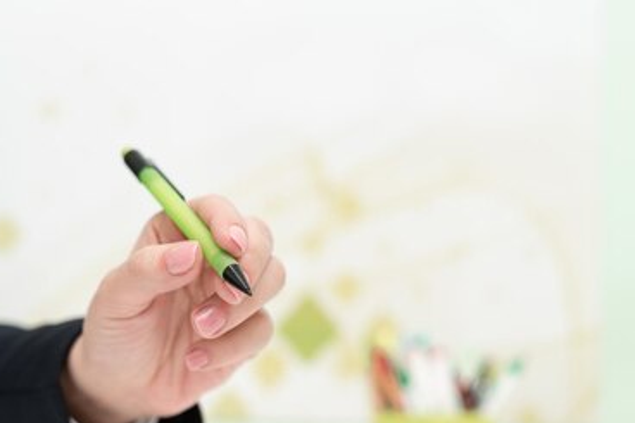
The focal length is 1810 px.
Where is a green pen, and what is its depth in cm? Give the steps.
Position in the image: (185, 218)
Endpoints: (126, 149), (249, 294)
Span in the image = √((249 - 126)² + (294 - 149)²) = 190 px
Actual span ≈ 9.1 cm
Distance from the camera = focal length · actual span / span in the image = 1810 · 9.1 / 190 = 86.7 cm
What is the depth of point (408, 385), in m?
1.240
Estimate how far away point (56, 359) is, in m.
0.954
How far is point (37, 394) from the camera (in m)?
0.952
